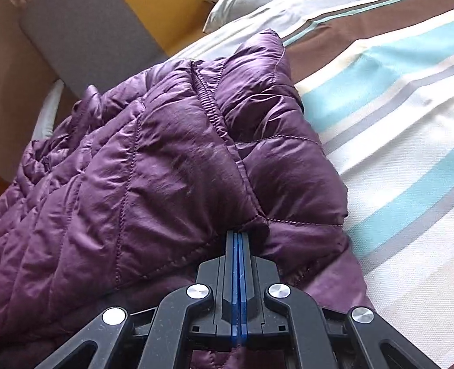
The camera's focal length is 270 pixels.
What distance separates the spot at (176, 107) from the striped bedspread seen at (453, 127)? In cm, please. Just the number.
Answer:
16.7
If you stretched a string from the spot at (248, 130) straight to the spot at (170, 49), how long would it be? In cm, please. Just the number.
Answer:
84.5
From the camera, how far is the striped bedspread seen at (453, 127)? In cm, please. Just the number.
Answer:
11.7
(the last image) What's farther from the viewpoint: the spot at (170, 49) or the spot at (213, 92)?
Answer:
spot at (170, 49)
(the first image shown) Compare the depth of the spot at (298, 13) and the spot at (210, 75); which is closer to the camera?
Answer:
spot at (210, 75)
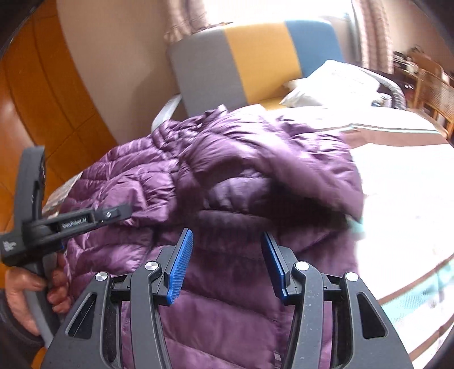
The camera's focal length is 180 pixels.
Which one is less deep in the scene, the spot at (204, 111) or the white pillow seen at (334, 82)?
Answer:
white pillow seen at (334, 82)
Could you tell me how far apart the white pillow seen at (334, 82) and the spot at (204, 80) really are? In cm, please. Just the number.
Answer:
69.3
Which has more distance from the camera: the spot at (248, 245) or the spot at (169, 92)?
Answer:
spot at (169, 92)
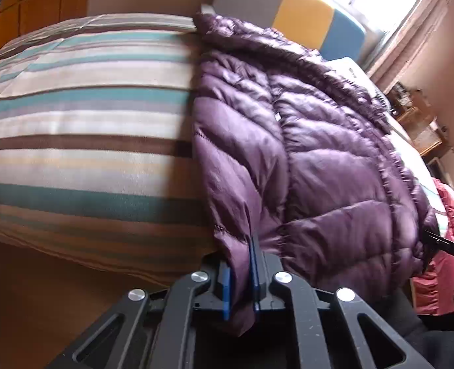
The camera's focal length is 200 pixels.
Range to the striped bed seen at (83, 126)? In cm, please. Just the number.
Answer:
13.3
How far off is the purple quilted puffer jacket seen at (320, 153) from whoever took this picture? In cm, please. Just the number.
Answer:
17.0
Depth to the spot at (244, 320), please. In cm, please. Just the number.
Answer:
9.3
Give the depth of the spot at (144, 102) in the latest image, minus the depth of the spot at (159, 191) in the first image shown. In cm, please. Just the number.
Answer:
4.8
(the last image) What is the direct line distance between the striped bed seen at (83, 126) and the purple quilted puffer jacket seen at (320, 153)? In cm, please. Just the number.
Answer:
20.8
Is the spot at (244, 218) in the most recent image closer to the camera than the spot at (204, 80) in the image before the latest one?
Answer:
Yes.
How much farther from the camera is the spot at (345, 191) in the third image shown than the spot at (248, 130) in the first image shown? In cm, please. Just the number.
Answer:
2.1
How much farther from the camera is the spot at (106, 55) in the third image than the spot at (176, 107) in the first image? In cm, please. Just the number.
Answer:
5.8
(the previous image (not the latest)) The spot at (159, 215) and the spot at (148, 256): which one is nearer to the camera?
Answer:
spot at (148, 256)
